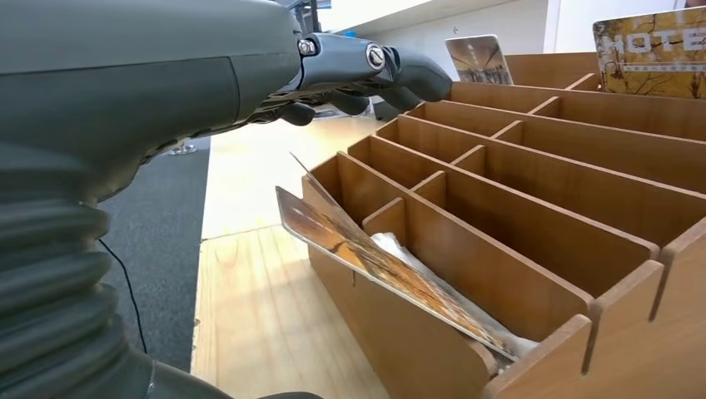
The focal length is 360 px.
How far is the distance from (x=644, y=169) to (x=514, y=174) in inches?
1.74

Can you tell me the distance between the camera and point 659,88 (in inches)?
5.38

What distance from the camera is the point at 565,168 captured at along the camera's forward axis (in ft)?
0.43

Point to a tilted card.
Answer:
(375, 266)

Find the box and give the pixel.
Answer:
(533, 208)

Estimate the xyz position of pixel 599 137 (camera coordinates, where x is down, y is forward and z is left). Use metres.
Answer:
(-0.023, 0.139, -0.096)

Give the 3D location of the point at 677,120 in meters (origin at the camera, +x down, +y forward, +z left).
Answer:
(-0.028, 0.133, -0.121)

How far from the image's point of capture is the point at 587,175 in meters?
0.12

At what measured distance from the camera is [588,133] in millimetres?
143

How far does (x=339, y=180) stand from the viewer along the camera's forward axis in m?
0.25

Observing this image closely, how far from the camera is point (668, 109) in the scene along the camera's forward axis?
0.14 m

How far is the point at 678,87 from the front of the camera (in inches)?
5.15

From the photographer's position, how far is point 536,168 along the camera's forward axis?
5.66 inches
